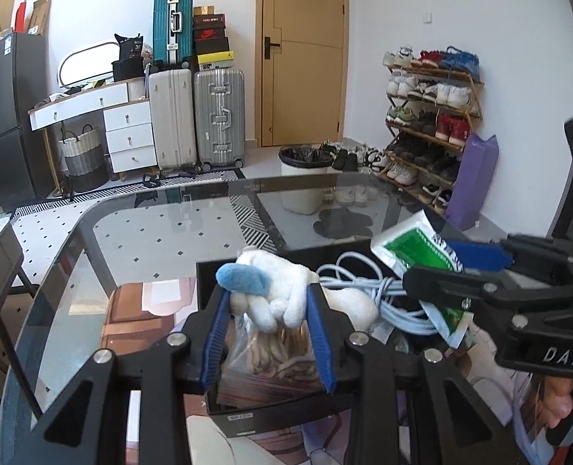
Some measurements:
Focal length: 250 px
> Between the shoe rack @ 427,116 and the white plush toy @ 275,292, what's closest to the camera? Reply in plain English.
Comparing the shoe rack @ 427,116 and the white plush toy @ 275,292, the smaller distance from the camera belongs to the white plush toy.
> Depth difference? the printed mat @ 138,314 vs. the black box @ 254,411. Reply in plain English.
Depth-wise, the printed mat @ 138,314 exceeds the black box @ 254,411 by 11.8 cm.
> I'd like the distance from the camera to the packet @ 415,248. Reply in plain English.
The distance between the lens and the packet @ 415,248 is 13.9 cm.
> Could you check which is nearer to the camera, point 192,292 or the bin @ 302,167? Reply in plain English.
Between point 192,292 and the bin @ 302,167, the one closer to the camera is point 192,292.
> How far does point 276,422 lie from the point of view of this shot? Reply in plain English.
Measured from the camera, point 276,422 is 12.2 cm away.
